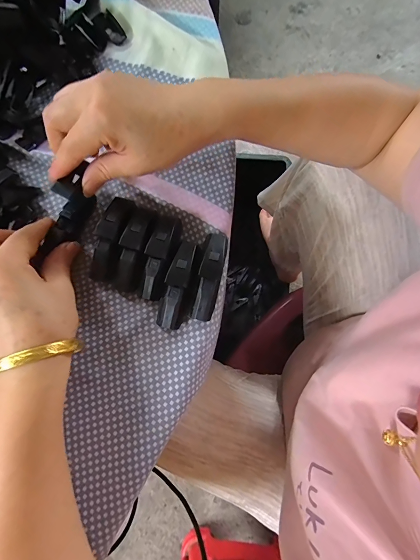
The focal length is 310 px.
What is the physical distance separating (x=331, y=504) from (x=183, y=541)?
94.1 centimetres

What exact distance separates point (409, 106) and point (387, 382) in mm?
230

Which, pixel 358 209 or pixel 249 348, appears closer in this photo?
pixel 358 209

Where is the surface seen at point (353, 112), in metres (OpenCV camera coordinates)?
(0.120, -0.140, 0.258)

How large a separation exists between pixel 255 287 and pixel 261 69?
928 mm

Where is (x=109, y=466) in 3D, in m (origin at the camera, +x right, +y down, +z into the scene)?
(-0.076, 0.142, 0.234)

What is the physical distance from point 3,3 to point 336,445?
464 millimetres

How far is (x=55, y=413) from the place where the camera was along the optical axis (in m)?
0.203

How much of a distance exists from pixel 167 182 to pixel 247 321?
32.27 inches

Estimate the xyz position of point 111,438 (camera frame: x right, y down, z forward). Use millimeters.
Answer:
(-76, 122, 237)

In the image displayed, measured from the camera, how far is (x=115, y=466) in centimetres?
23.4

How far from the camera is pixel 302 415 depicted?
294 mm

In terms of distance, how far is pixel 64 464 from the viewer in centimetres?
20.8

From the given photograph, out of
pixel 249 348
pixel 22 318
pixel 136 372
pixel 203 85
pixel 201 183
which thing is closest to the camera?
pixel 22 318

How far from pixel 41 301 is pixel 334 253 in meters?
0.336

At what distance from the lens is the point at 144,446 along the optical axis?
23.7 cm

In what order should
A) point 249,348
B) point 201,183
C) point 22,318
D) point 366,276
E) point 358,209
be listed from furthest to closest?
point 249,348
point 366,276
point 358,209
point 201,183
point 22,318

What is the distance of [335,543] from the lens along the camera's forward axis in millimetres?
191

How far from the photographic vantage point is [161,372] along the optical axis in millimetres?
247

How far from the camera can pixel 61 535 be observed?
0.640 feet

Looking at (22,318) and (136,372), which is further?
(136,372)

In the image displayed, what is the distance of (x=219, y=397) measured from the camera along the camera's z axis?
331 mm

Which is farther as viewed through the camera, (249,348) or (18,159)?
(249,348)
